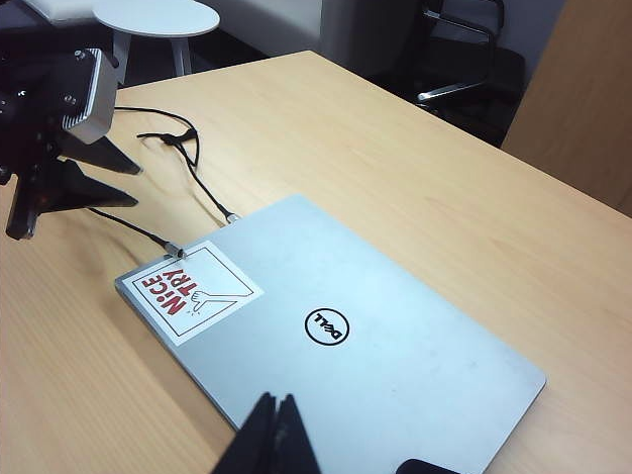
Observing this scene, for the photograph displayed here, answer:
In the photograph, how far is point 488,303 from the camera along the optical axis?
484 mm

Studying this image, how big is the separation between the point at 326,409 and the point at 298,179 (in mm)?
333

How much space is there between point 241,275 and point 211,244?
2.07 inches

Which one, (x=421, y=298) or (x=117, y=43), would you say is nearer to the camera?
(x=421, y=298)

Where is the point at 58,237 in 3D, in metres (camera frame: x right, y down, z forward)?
(-0.262, 0.000, 0.473)

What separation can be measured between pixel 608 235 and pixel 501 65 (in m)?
1.698

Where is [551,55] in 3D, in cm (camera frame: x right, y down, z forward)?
(88.1, -67.9, 170.8)

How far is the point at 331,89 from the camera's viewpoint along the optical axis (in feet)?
2.749

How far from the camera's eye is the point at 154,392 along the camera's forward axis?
0.363 meters

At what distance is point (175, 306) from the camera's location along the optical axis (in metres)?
0.401

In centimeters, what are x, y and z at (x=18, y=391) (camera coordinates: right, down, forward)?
(-22.4, 11.6, 35.0)

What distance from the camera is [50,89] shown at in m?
0.329

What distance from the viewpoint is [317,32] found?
2.075 m

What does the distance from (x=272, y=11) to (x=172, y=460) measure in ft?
7.404

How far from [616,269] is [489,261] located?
0.539 feet

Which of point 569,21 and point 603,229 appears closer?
point 603,229

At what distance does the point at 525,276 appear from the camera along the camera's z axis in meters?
0.523

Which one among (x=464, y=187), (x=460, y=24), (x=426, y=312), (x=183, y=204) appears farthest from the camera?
(x=460, y=24)

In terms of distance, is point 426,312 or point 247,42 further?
point 247,42

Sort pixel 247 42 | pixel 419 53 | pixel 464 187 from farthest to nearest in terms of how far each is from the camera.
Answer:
pixel 247 42, pixel 419 53, pixel 464 187

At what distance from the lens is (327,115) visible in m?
0.755

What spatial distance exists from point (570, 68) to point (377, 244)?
157.1 cm

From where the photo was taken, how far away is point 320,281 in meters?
0.446
